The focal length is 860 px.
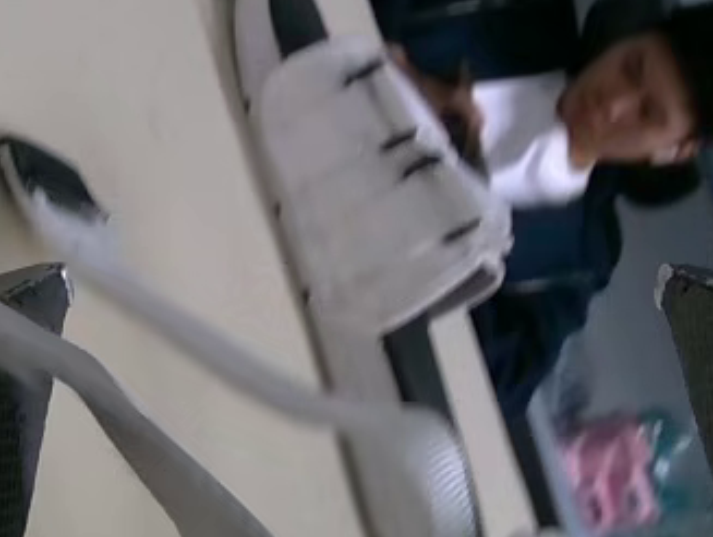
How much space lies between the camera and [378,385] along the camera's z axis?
0.318 m

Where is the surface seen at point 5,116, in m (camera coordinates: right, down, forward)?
(-0.072, -0.031, 0.168)

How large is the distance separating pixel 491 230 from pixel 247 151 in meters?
0.096

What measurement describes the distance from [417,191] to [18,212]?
17.6 cm

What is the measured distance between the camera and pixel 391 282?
0.315m

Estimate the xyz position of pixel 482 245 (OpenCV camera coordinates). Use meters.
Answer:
(0.046, -0.009, 0.323)

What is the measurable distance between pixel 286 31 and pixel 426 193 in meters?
0.081

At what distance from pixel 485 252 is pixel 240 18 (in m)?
0.128

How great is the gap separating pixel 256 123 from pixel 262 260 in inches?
2.10

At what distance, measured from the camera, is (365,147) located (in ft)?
1.026

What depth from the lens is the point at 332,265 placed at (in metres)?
0.315

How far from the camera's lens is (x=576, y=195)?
1.124 meters

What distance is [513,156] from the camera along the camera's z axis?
1058 millimetres

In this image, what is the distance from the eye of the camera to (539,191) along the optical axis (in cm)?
108.6

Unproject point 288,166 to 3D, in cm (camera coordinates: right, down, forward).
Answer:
(-2.5, -3.7, 31.2)

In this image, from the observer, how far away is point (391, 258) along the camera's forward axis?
314 millimetres

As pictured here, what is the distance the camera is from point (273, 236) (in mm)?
316

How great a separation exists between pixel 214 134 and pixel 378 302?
85 mm
